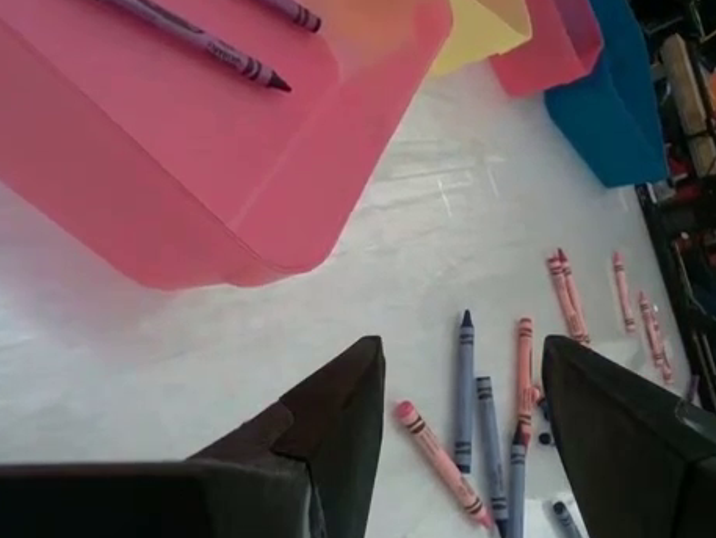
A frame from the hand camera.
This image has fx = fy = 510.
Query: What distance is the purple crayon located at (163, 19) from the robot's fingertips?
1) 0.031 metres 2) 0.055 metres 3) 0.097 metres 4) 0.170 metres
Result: 4) 0.170 metres
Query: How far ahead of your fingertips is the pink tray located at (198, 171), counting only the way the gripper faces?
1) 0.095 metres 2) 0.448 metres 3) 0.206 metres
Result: 1) 0.095 metres
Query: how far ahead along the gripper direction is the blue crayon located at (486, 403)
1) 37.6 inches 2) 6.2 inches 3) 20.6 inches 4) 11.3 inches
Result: 2) 6.2 inches
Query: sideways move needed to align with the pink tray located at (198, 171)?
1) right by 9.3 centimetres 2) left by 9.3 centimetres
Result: 2) left by 9.3 centimetres
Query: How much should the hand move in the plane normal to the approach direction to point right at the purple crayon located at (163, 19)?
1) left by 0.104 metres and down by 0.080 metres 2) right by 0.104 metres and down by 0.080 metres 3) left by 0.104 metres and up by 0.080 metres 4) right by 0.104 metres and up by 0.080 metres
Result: 3) left by 0.104 metres and up by 0.080 metres
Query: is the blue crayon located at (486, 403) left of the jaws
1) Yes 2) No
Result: 2) No
